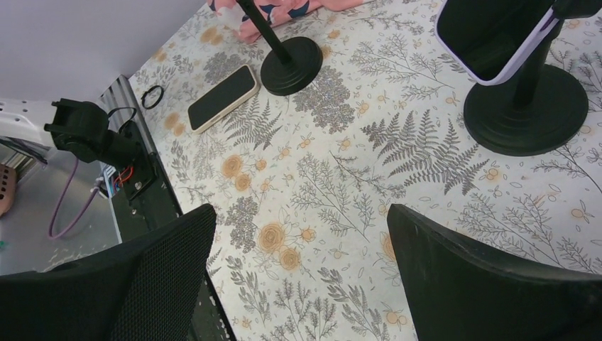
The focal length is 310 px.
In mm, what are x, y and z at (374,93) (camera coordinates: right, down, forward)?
(100, -114, 433)

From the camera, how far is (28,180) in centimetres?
79.3

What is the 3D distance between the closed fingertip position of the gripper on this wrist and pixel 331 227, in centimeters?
24.4

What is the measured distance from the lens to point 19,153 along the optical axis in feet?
2.60

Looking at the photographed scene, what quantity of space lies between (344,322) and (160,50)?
73.8 centimetres

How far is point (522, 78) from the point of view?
29.0cm

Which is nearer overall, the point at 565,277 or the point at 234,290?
the point at 565,277

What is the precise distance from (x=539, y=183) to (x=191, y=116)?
1.759 ft

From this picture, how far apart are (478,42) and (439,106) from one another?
0.621ft

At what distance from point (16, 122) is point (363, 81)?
1.742ft

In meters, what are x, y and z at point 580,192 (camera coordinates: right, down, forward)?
(0.264, 0.018, 0.290)

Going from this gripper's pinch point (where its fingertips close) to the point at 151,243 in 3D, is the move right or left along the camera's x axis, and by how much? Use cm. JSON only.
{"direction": "left", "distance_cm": 4.6}

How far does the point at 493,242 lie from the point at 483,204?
0.130ft

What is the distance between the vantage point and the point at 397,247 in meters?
0.14

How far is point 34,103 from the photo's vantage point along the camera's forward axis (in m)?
0.49

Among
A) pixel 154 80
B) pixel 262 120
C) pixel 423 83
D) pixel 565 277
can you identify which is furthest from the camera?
pixel 154 80

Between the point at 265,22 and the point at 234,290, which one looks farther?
the point at 265,22

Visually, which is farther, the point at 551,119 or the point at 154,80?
the point at 154,80

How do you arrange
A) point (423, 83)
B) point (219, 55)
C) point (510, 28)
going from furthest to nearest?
point (219, 55) → point (423, 83) → point (510, 28)

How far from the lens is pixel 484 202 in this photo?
322 millimetres

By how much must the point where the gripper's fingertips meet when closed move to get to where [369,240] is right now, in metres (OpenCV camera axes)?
(0.077, 0.059, 0.210)

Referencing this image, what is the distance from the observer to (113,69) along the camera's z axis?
30.47 inches

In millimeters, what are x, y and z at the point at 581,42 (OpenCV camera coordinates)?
(311, -148, 341)

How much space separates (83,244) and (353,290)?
53.9 centimetres

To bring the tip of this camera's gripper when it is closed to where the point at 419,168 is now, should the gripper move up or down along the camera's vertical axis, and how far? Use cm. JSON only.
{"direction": "up", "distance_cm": 2.5}

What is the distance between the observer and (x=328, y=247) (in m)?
0.38

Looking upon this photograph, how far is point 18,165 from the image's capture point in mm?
847
